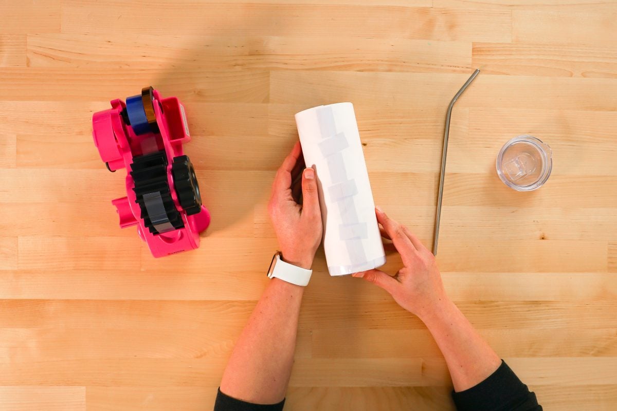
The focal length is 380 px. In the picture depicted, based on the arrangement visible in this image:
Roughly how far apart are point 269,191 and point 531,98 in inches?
20.6

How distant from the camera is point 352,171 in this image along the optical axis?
0.57 metres

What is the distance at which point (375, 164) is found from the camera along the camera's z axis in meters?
0.70

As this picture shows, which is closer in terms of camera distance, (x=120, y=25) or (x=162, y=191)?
(x=162, y=191)

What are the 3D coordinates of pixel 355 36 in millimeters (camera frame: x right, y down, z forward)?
(87, -311, 694)

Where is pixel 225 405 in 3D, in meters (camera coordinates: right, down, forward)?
(-0.14, 0.33, 0.62)

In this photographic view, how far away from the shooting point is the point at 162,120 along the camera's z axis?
61 cm

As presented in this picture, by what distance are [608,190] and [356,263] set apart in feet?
1.75

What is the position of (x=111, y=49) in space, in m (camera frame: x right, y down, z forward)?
(-0.35, -0.28, 0.68)

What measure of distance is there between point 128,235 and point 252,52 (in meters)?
0.40

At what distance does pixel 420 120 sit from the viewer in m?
0.70

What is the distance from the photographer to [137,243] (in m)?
0.69

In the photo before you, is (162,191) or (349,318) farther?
(349,318)

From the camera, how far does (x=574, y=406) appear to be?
714 mm

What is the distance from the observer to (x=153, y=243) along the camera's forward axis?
64 centimetres

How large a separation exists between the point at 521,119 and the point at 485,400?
509 mm

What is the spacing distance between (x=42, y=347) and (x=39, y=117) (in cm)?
41

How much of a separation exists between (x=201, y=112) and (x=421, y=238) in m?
0.47

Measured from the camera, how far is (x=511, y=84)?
2.33 feet

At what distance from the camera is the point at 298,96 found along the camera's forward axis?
0.69 metres
